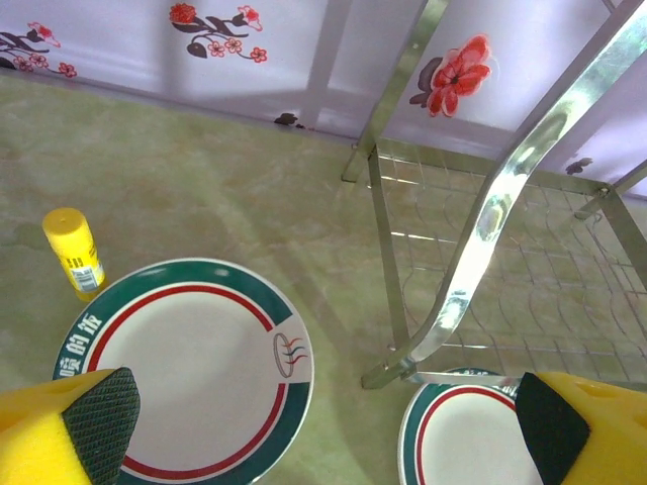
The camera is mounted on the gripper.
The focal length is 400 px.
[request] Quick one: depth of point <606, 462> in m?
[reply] 0.066 meters
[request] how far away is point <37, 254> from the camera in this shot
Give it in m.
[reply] 0.360 meters
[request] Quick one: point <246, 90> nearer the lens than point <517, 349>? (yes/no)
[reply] No
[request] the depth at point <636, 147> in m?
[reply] 0.629 meters
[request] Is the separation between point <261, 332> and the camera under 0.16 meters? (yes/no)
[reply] No
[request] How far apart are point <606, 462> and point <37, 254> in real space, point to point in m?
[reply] 0.427 meters
